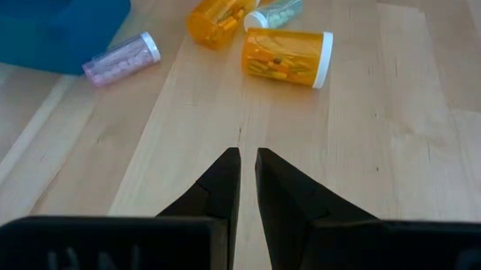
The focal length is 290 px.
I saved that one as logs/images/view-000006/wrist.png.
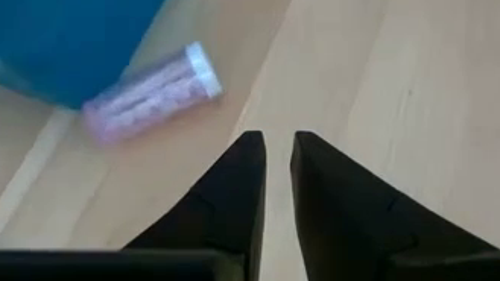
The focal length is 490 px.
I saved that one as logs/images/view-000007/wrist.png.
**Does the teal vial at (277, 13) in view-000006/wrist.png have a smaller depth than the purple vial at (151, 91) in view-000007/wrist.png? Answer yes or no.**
no

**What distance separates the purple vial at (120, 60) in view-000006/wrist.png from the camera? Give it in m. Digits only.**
0.243

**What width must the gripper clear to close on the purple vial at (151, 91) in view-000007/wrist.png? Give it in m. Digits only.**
0.024

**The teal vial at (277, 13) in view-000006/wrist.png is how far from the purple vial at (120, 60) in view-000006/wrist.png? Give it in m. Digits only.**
0.151

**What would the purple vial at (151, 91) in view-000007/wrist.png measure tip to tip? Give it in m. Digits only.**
0.064

